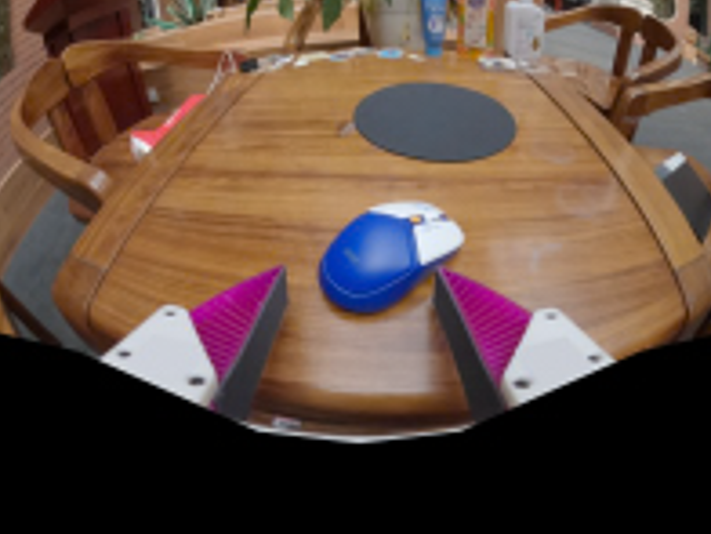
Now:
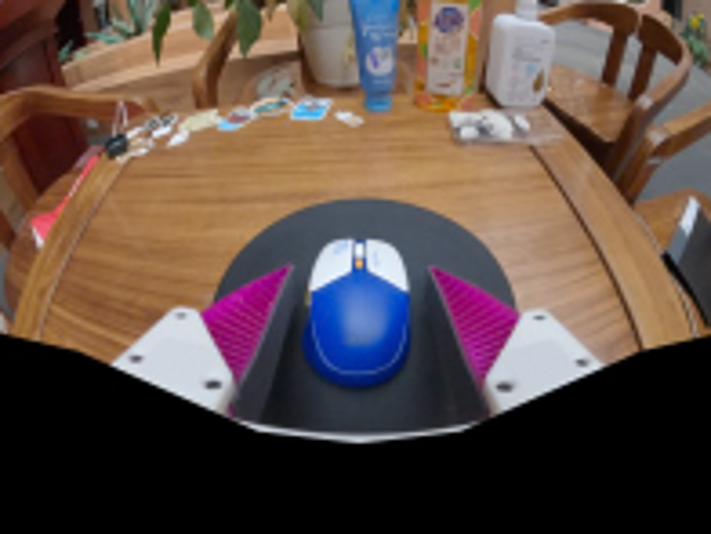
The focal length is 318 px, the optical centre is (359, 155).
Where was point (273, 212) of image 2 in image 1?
[381, 86]
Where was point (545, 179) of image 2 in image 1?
[534, 86]
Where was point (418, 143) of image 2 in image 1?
[459, 68]
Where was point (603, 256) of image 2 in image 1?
[568, 115]
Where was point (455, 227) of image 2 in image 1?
[480, 93]
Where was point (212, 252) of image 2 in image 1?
[347, 98]
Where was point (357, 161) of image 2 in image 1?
[424, 72]
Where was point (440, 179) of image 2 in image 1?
[472, 80]
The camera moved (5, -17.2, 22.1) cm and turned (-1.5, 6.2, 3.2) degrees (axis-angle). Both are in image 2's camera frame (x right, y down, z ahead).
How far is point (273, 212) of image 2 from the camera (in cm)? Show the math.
Same point in image 1: (381, 86)
Lens distortion: small
With the camera's turn undone = (381, 86) rotated by (1.5, -6.2, -3.2) degrees = (342, 77)
Disparity in y = 77 - 212 = -135 px
Pixels from centre = 77 - 155 = -78 px
Depth = (focal length · move down - pixels from centre · move ahead) / disparity = (318 · (-17.2) - (-78) · 22.1) / (-135) = (-5469.6 - (-1723.8)) / (-135) = -3745.8 / (-135) = 27.7 cm
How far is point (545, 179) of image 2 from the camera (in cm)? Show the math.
Same point in image 1: (534, 86)
Lens distortion: too large to triangulate
Depth ≈ 28.8 cm
